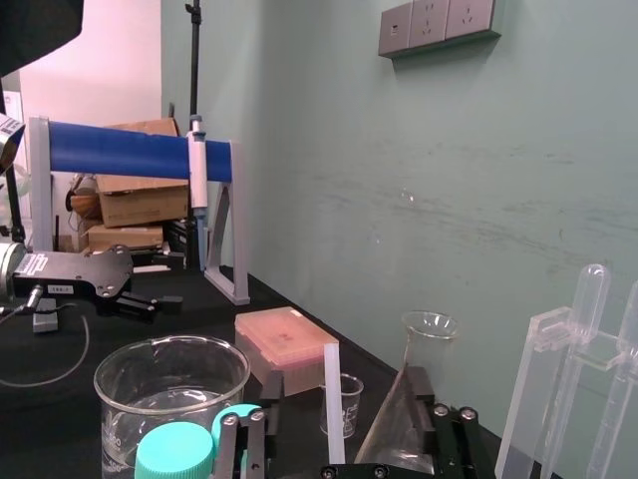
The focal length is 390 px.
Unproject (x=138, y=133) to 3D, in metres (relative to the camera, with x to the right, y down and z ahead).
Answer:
(-0.277, -0.169, 0.585)

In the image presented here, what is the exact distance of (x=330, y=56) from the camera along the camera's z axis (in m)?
1.03

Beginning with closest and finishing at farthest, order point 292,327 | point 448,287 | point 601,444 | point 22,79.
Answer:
point 601,444 → point 292,327 → point 448,287 → point 22,79

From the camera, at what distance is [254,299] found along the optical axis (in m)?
0.71

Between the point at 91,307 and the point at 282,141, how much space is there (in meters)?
0.81

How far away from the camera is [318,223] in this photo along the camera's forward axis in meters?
1.11

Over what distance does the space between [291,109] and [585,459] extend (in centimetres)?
108.1

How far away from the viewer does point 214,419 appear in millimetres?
202

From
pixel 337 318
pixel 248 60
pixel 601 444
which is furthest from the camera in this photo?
pixel 248 60

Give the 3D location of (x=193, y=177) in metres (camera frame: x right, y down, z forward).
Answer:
(-0.201, -0.107, 0.611)

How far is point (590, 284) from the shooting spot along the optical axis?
0.20 meters

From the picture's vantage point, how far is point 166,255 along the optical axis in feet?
1.46

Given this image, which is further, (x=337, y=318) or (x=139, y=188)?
(x=139, y=188)

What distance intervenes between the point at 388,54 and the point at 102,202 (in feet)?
4.57

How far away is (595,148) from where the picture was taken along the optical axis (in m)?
0.55

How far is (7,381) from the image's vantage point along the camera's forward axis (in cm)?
41.2

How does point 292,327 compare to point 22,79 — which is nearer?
point 292,327

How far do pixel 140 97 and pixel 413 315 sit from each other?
2.65 m

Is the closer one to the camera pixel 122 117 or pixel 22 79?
pixel 22 79

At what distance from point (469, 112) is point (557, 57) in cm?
15.8

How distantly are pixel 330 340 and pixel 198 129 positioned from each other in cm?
38.2

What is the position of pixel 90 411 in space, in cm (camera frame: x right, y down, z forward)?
(-22.5, 16.1, 37.6)

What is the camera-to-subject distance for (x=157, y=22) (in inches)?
94.21
